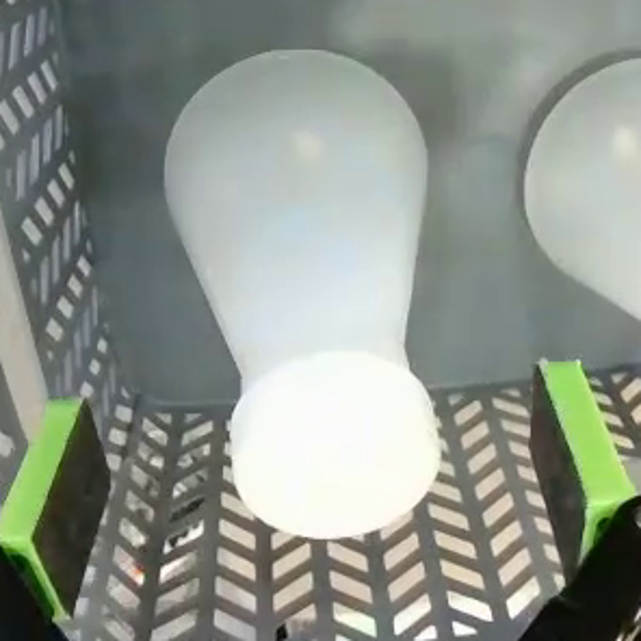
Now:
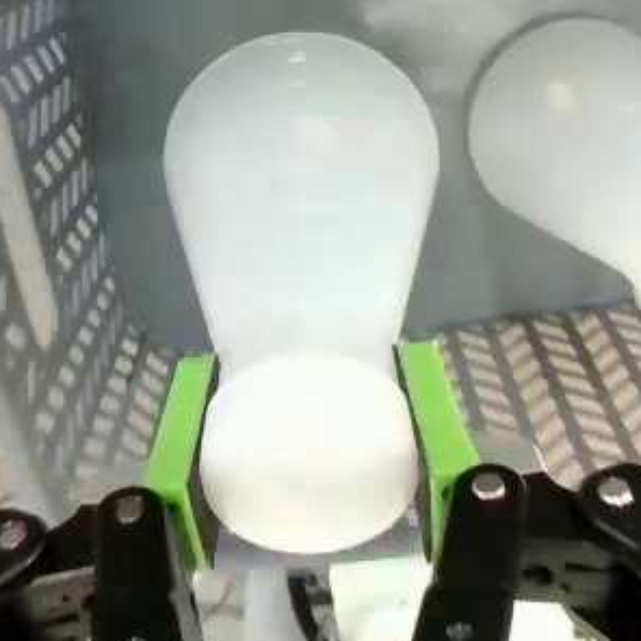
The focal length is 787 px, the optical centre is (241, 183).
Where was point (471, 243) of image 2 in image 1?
[513, 301]
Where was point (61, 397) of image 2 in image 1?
hidden
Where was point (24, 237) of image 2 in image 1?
[13, 315]
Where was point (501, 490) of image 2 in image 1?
on the gripper
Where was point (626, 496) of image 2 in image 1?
on the gripper
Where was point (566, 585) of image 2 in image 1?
on the gripper
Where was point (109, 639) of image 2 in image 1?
on the gripper
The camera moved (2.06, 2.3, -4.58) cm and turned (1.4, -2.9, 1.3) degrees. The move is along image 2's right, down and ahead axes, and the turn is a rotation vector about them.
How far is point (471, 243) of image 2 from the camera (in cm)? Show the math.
In image 1: (513, 301)
Lens distortion: too large to triangulate
Depth by eye ≈ 32.0 cm
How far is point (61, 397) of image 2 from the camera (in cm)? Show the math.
In image 1: hidden, so can't triangulate
Depth by eye ≈ 25.7 cm
